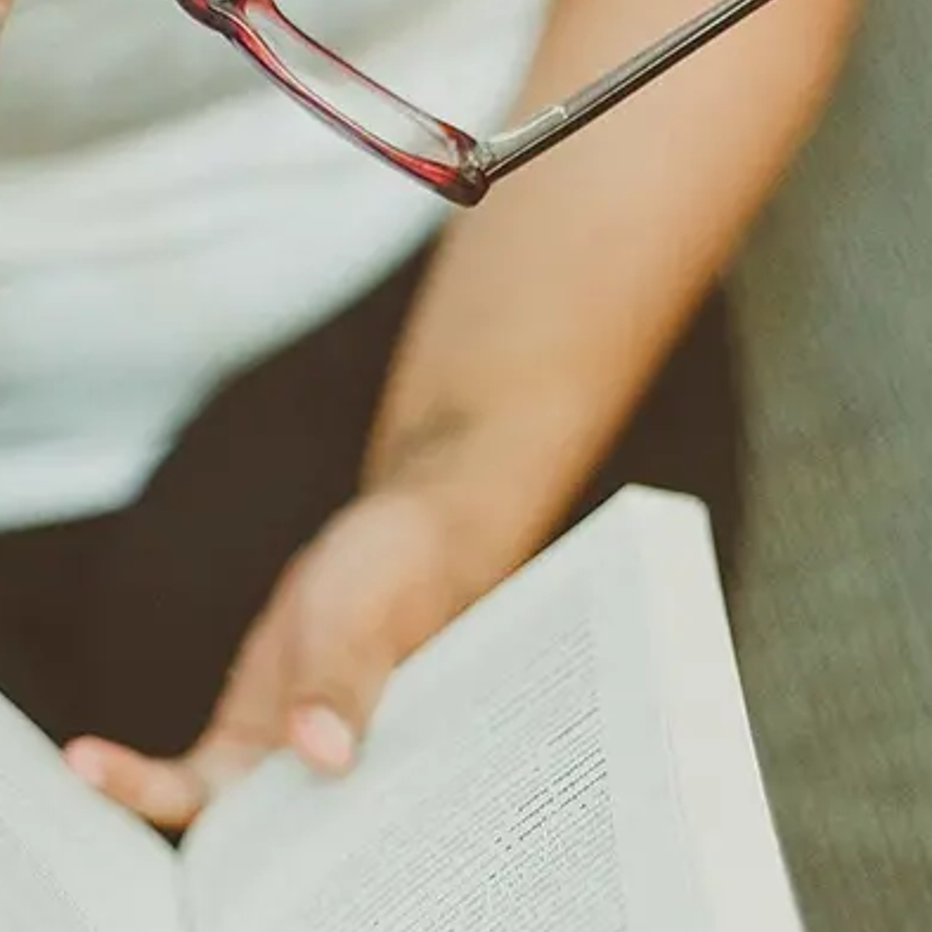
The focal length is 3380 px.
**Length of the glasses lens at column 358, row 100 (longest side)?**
about 2.1 inches

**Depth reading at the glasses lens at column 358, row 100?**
about 25.0 inches

